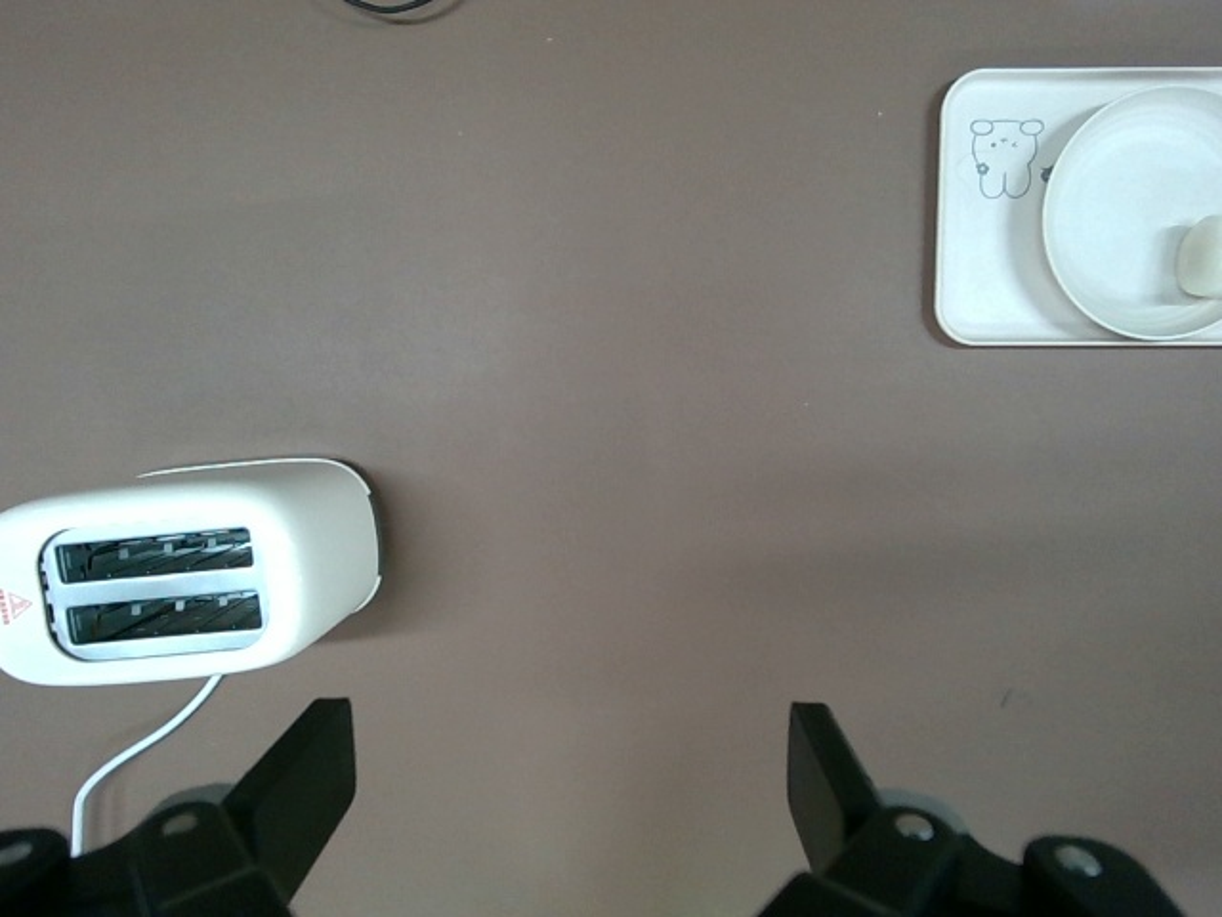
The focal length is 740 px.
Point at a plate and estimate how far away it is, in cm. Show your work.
Position in the image: (1135, 180)
Opposite edges: (1132, 94), (1132, 337)
Apparent size = 337 - 94 = 243 px
Actual size: about 19.6 cm
Distance = focal length * actual size / apparent size = 740 * 19.6 / 243 = 59.7 cm
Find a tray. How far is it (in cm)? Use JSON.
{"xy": [999, 297], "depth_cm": 61.4}
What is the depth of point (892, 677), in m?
0.644
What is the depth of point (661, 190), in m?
0.611
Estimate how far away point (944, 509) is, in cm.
63.3
